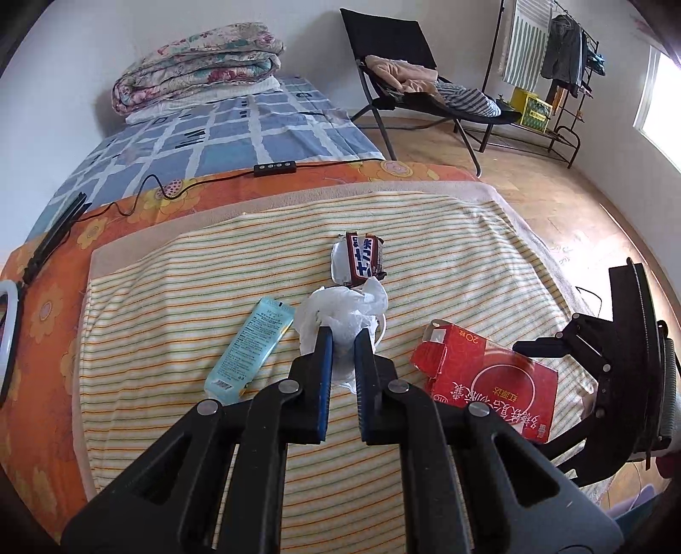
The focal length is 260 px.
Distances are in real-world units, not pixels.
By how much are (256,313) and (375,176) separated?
1.008 feet

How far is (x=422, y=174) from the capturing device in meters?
0.453

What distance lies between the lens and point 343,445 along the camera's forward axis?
0.154 meters

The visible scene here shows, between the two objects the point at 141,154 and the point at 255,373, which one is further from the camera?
the point at 141,154

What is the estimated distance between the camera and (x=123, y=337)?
0.582 ft

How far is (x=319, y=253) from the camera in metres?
0.260

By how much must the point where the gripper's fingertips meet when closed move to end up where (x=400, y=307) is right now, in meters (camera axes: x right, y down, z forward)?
(0.054, 0.000, 0.102)

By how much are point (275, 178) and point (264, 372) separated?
0.971 feet

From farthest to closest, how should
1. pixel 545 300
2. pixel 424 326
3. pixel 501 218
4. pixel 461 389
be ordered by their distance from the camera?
pixel 501 218 → pixel 545 300 → pixel 424 326 → pixel 461 389

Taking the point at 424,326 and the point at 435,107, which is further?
the point at 435,107

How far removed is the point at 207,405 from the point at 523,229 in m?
0.472

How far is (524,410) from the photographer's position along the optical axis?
143 mm

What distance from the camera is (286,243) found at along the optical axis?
264mm

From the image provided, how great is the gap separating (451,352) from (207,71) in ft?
3.756

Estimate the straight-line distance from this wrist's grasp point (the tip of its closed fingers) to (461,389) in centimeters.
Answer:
10.8

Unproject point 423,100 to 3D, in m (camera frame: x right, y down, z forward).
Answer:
(0.260, -0.531, 0.676)

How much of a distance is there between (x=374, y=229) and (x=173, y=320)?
0.756 feet

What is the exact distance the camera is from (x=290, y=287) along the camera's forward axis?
234 millimetres

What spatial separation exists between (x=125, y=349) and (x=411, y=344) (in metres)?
0.260

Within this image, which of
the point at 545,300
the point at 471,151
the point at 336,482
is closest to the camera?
the point at 336,482

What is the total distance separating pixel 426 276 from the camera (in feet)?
0.847

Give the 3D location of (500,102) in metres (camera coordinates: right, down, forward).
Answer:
(1.078, -1.127, 1.265)

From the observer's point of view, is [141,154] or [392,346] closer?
[392,346]

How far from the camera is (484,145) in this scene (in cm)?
134.9

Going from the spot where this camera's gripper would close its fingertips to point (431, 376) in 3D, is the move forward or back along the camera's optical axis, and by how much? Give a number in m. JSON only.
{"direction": "forward", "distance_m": 0.043}

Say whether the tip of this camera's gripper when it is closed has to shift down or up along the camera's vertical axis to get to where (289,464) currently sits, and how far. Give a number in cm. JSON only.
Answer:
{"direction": "down", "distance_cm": 10.0}

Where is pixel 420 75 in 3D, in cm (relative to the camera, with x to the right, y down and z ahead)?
(36.6, -89.5, 93.0)
